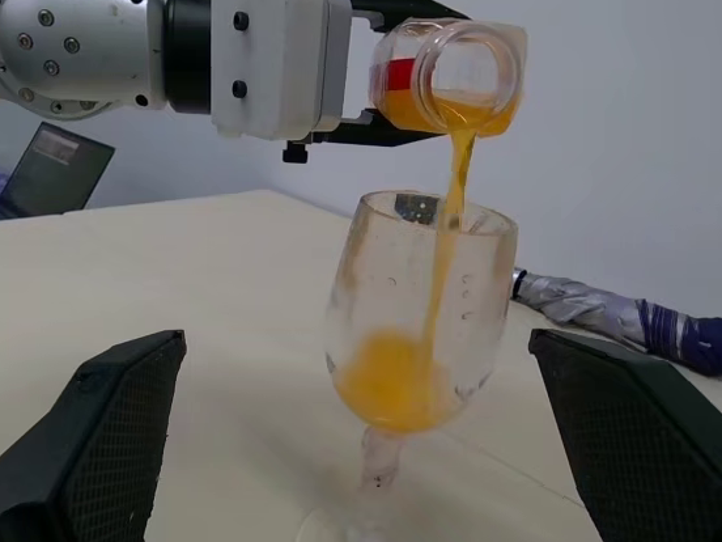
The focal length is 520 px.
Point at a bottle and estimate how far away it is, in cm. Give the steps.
Position in the image: (427, 58)
Edges: (372, 68), (520, 82)
Size in pixels = √((520 - 372)² + (82 - 68)²) = 149 px
Real size ≈ 5.4 cm
Distance = focal length × real size / size in pixels = 520 × 5.4 / 149 = 18.8 cm
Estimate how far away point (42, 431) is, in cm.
6.5
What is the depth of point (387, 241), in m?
0.185
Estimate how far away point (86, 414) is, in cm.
6.7
